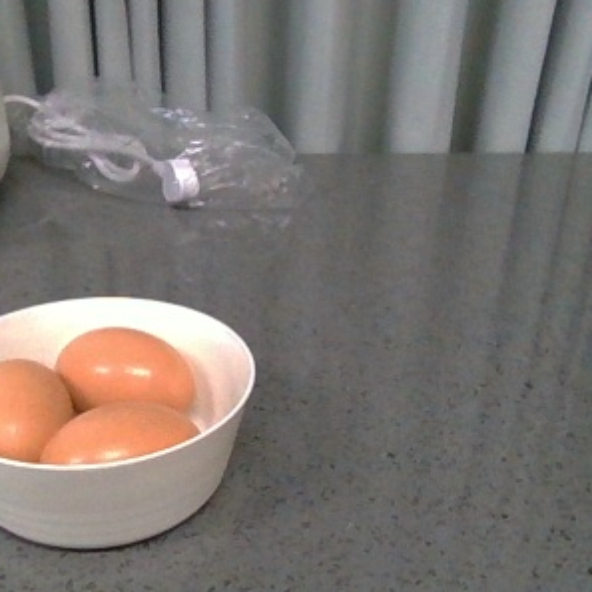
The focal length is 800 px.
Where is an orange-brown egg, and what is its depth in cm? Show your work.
Position in the image: (110, 363)
Edge pixels: (56, 367), (190, 370)
Apparent size = sqrt((190 - 56)**2 + (370 - 367)**2) = 134 px
True size ~ 5.2 cm
Distance = focal length * true size / apparent size = 800 * 5.2 / 134 = 31.0 cm
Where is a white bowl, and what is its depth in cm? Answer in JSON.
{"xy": [114, 503], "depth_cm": 24.8}
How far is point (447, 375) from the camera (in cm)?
37.0
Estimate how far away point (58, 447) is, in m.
0.255
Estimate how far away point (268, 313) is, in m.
0.429
